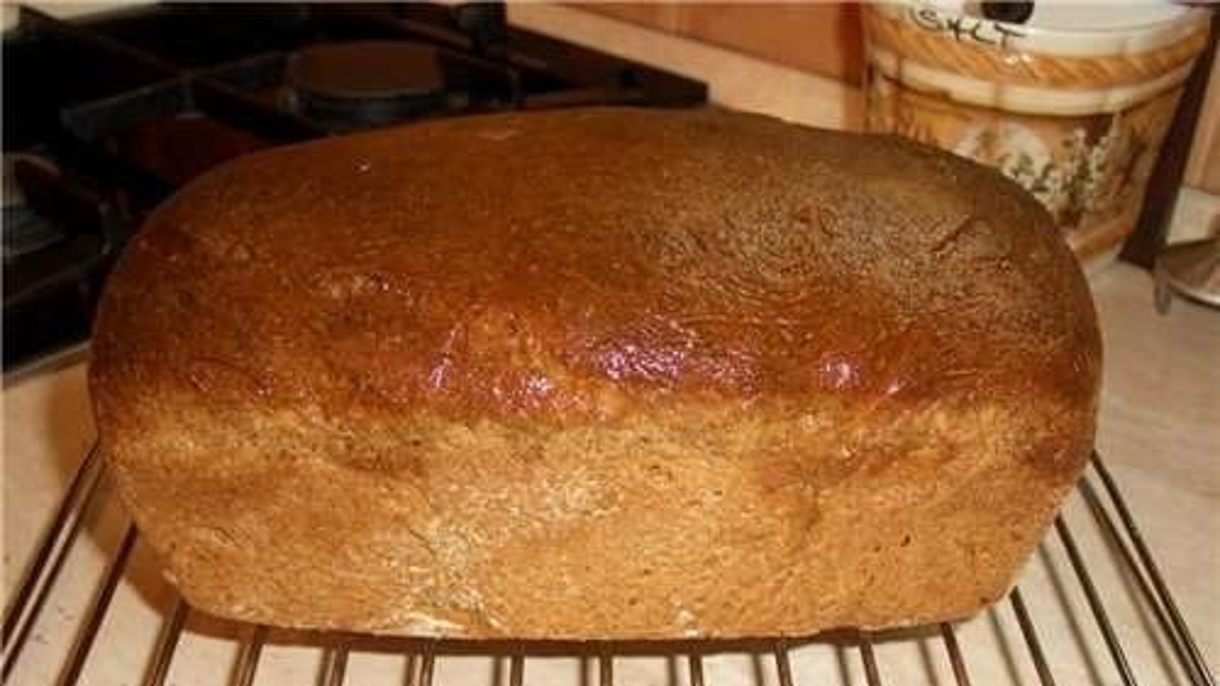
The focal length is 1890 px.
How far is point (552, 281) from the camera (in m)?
0.603
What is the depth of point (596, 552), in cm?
62.8
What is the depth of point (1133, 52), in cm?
79.8
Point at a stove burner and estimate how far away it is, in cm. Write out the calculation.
Location: (367, 81)
Edges: (289, 84), (442, 81)
Size in pixels = sqrt((442 - 289)^2 + (84 - 81)^2) = 153 px
True size ≈ 7.5 cm
Distance = focal length * true size / size in pixels = 1890 * 7.5 / 153 = 92.6 cm
